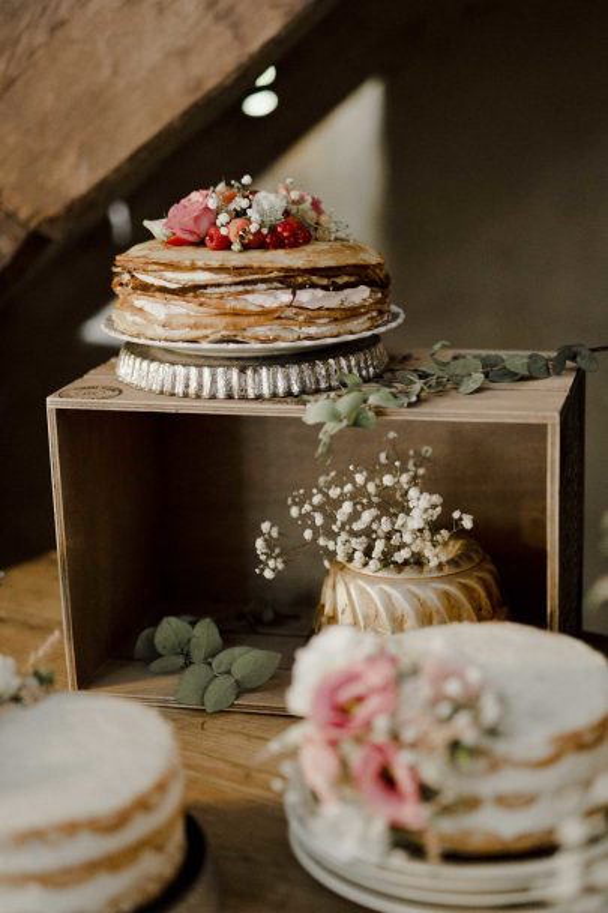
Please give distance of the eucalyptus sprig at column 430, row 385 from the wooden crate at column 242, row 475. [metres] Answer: 0.3 metres.
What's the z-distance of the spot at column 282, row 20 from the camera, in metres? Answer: 1.9 metres.
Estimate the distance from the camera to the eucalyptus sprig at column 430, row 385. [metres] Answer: 1.8 metres.
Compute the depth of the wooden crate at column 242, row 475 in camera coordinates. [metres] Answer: 2.0 metres.
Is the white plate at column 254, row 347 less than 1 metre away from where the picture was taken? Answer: No.
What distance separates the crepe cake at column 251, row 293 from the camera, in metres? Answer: 1.7 metres.
